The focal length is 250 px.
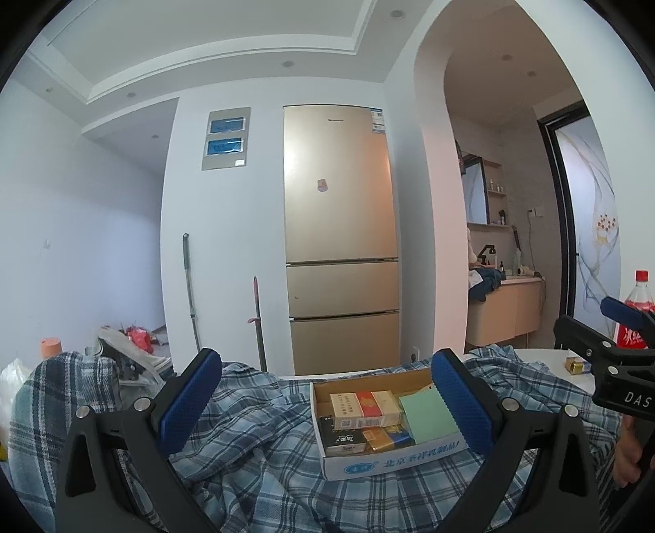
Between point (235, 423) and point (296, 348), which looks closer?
point (235, 423)

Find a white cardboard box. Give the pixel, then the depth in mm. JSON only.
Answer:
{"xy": [388, 461], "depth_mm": 206}

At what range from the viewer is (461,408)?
3.04 inches

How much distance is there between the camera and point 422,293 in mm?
1437

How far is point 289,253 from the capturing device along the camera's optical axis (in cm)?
110.6

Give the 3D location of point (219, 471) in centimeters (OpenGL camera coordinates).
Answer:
(-11.6, -20.8, -19.0)

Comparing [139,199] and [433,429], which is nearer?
[433,429]

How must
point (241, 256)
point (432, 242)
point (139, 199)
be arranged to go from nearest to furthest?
point (432, 242)
point (241, 256)
point (139, 199)

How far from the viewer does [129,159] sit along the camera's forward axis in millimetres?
2280

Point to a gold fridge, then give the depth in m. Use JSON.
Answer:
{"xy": [339, 270], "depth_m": 1.135}

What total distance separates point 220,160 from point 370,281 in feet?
4.275

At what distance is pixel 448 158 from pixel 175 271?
75.22 inches

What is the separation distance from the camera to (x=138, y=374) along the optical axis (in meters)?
0.311

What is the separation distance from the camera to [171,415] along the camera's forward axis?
2.44 inches

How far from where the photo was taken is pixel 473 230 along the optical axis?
1.750m

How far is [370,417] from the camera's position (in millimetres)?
272

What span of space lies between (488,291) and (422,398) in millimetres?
1306

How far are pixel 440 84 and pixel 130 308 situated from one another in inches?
152.86

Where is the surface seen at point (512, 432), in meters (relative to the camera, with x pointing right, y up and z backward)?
(0.055, -0.046, -0.048)
